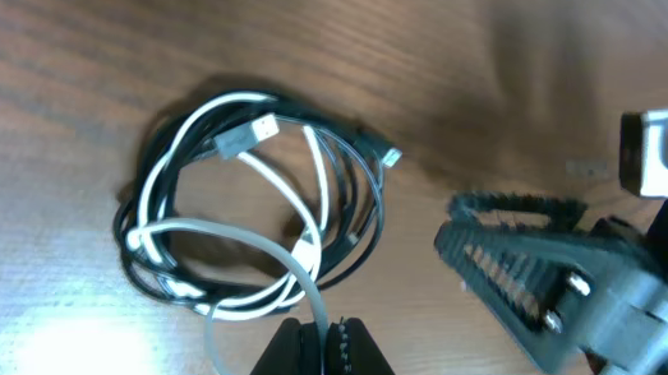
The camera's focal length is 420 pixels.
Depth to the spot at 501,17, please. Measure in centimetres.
32.2 centimetres.
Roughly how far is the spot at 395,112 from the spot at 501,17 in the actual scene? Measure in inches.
4.9 inches.
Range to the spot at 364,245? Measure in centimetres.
28.2 centimetres.
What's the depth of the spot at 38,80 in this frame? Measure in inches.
7.0 inches.
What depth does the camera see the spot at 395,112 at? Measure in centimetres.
28.1 centimetres.
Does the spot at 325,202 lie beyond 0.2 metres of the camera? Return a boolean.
True
